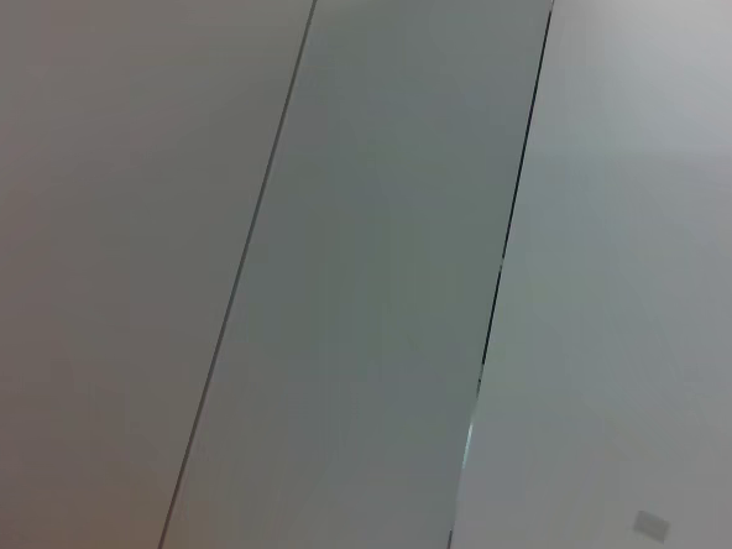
[request] Along the viewing direction, how far away is pixel (403, 109)?
[reply] 28.0 inches
[request] How far away does pixel (99, 440) sit from the point where this was shot?
[reply] 17.8 inches
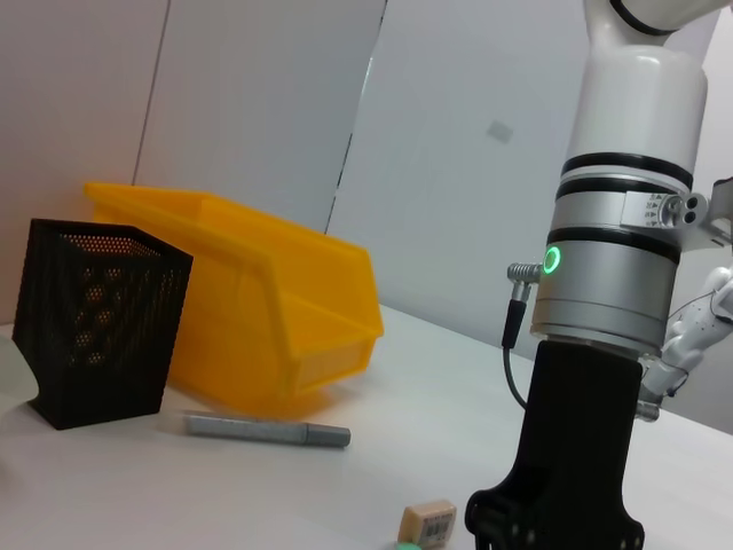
[request] Along the viewing direction, how far away is pixel (403, 71)?
[reply] 37.0 inches
[request] How far away does pixel (286, 408) sit from the point where this was shot?
[reply] 20.8 inches
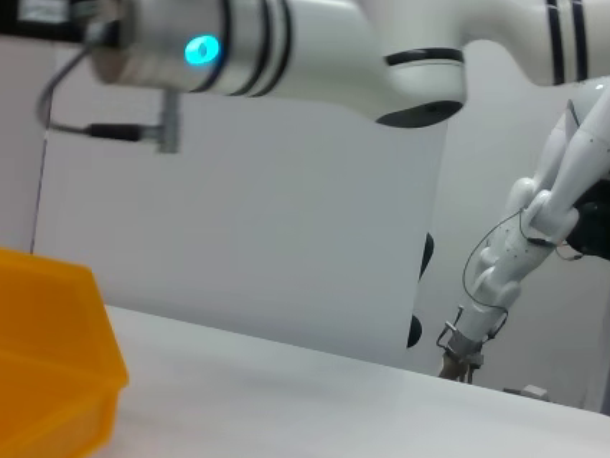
[request] Along the viewing direction, how far away is pixel (590, 187)?
[reply] 76.2 inches
[request] How far away does pixel (497, 431) sit from the point where this was shot?
[reply] 28.2 inches
